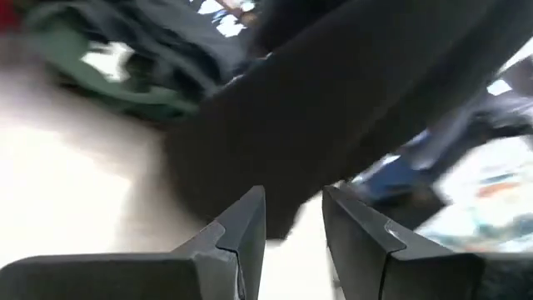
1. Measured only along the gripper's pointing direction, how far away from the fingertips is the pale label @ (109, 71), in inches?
10.5
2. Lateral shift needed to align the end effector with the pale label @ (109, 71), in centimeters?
21.9 to the left
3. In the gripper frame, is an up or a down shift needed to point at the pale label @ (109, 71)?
up
